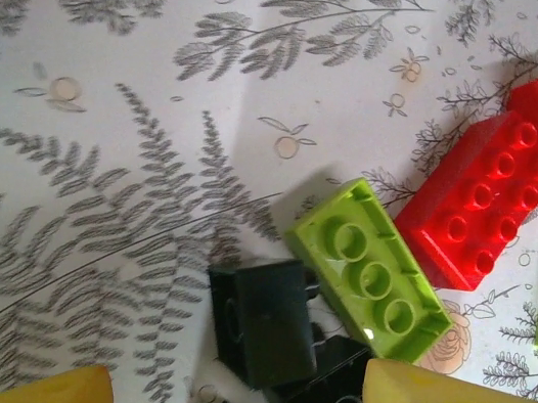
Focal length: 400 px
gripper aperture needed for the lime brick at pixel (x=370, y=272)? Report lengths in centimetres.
3.3
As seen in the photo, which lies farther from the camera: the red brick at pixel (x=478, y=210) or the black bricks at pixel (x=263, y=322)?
red brick
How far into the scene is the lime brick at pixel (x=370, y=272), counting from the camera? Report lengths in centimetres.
13.8
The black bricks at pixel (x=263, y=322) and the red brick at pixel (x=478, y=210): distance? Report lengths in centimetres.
9.3
